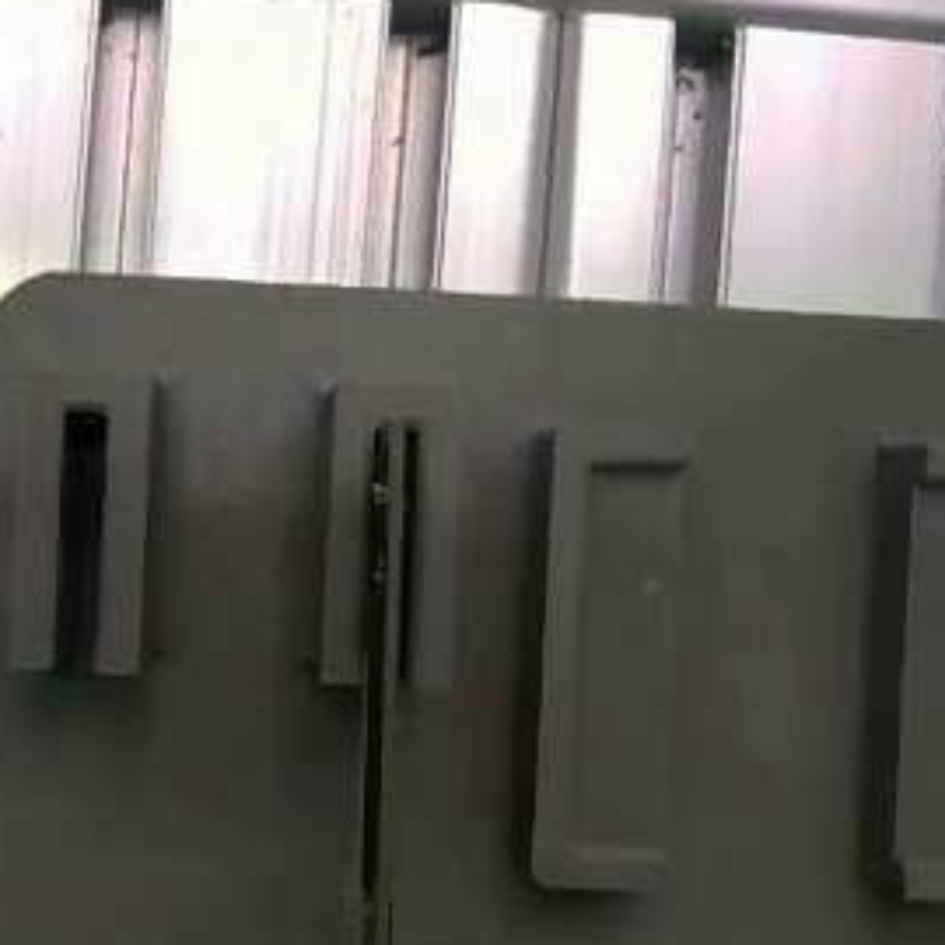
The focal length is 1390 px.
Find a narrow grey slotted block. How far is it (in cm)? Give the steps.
Pixel: (614, 474)
Edges: (598, 886), (618, 428)
Apparent span = √((618 - 598)² + (886 - 428)²) = 458 px
Physical span ≈ 5.7 cm
Depth = focal length × physical span / apparent span = 1390 × 5.7 / 458 = 17.3 cm
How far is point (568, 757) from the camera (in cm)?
17.2
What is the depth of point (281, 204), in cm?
19.0
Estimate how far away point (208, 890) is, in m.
0.181
